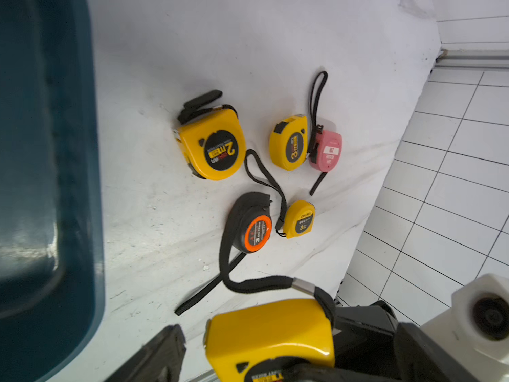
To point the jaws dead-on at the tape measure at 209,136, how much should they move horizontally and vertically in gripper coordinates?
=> 62 millimetres left, 47 millimetres up
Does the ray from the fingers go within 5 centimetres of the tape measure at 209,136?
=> Nope
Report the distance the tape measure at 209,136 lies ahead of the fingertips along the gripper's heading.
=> Roughly 142 millimetres
